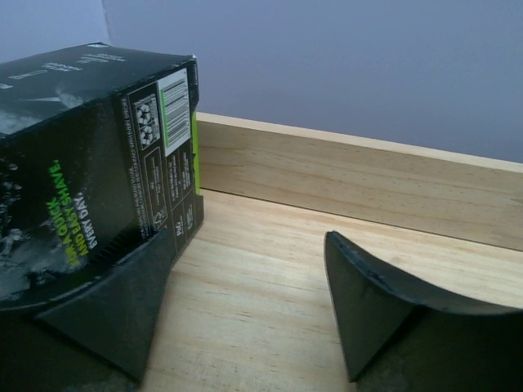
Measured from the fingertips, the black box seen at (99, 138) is 8cm away.
